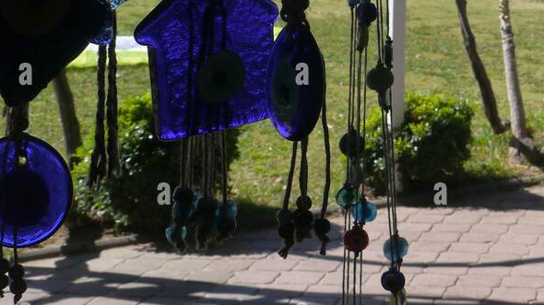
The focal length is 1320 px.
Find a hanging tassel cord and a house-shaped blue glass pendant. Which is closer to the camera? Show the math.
Hanging tassel cord: at (112, 107), depth ≈ 89.6 cm
House-shaped blue glass pendant: at (208, 54), depth ≈ 80.7 cm
Depths: 80.7 < 89.6
Answer: house-shaped blue glass pendant
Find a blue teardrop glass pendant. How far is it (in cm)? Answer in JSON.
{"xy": [20, 193], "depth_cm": 86.1}
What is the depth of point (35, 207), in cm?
86.5
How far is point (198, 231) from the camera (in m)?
0.840
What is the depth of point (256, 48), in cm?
82.2
